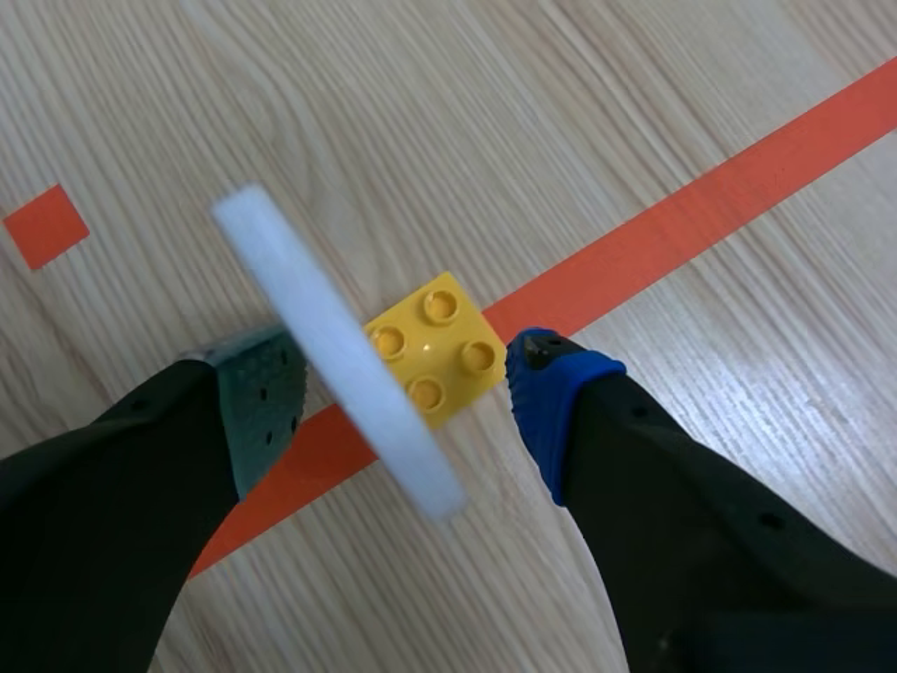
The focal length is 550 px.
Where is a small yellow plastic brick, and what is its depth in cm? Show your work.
Position in the image: (435, 340)
Edges: (406, 298), (475, 399)
Size in pixels = √((475 − 406)² + (399 − 298)²) = 122 px
Actual size ≈ 3.1 cm
Depth = focal length × actual size / size in pixels = 550 × 3.1 / 122 = 14.0 cm
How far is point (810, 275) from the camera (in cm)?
16.7
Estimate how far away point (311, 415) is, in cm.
15.6
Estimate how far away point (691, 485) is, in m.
0.079
